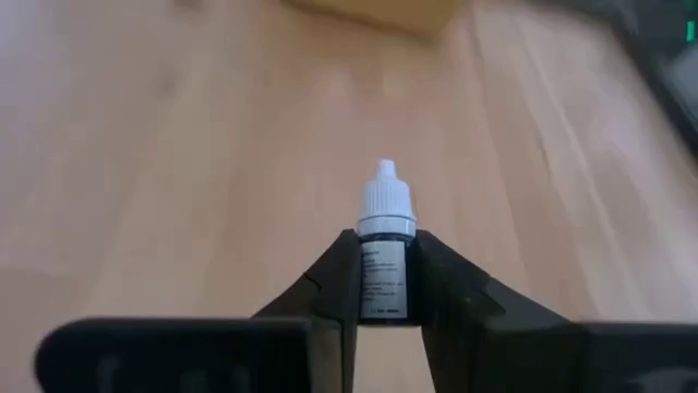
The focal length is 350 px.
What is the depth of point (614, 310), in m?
0.23
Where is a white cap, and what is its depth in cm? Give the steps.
Location: (386, 212)
Edge pixels: (363, 197), (409, 197)
Size in the image = 409 - 363 = 46 px
Real size: about 1.3 cm
Depth = focal length * real size / size in the image = 350 * 1.3 / 46 = 9.9 cm
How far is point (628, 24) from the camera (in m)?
0.46
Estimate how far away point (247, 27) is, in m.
0.27
